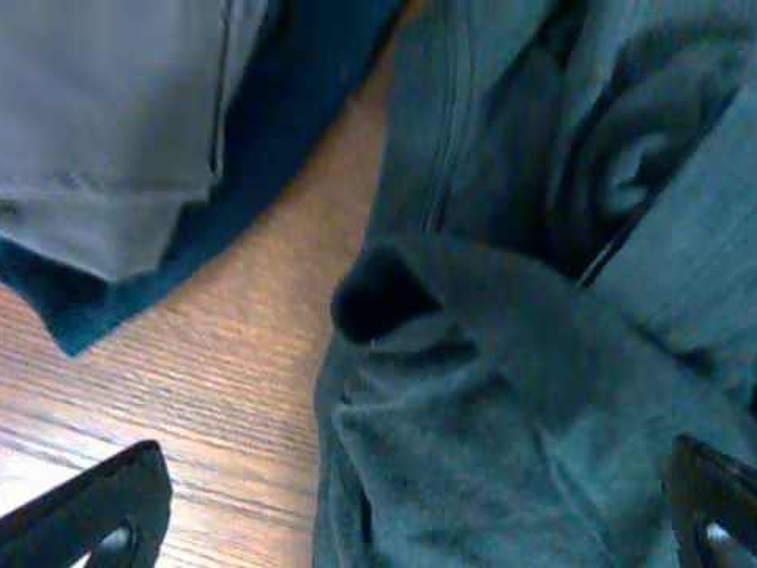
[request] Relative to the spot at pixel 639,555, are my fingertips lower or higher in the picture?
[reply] Higher.
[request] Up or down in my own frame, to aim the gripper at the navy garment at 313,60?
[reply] Up.
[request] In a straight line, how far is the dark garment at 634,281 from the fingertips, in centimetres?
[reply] 7.2 centimetres.
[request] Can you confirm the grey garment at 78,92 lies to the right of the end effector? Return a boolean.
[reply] False
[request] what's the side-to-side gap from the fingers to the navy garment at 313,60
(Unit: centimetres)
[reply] 3.2 centimetres left.
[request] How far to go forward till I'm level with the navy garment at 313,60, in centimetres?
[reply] 9.9 centimetres.
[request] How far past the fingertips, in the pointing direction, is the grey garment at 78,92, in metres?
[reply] 0.022 metres.
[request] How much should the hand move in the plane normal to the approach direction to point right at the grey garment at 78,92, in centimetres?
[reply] 5.8 centimetres left / 6.4 centimetres up.
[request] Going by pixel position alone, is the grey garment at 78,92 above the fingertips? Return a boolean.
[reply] True.
